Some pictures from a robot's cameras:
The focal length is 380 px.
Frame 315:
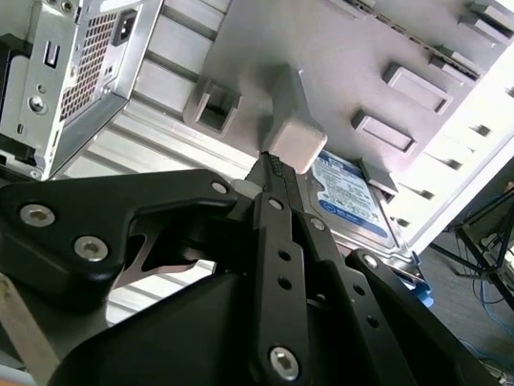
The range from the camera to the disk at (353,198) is 30 centimeters.
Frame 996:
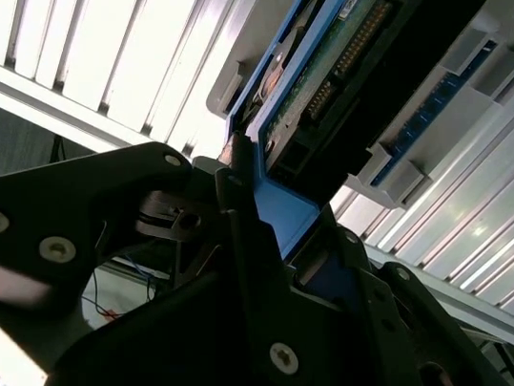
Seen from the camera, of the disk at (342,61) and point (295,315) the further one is the disk at (342,61).
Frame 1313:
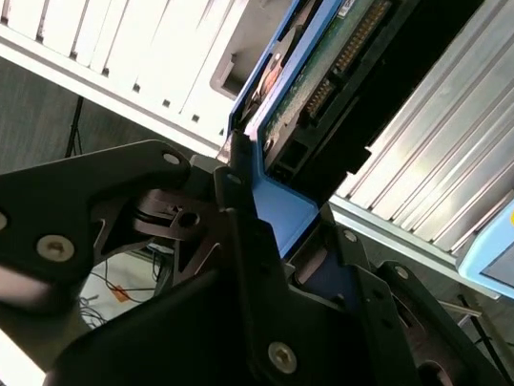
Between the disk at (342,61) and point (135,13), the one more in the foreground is the disk at (342,61).
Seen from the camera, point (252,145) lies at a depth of 15 centimeters.
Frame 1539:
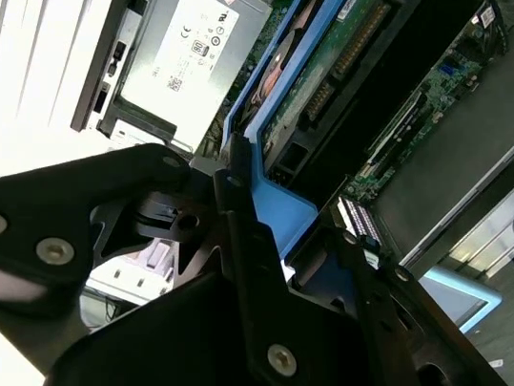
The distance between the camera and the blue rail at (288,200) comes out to 13 centimeters.
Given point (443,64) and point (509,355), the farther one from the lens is point (509,355).
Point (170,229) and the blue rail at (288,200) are 4 centimeters apart.
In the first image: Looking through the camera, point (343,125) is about 35 centimeters away.
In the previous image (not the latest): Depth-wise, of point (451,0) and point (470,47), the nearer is point (451,0).
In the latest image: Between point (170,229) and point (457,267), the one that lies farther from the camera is point (457,267).
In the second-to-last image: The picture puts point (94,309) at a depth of 158 centimeters.
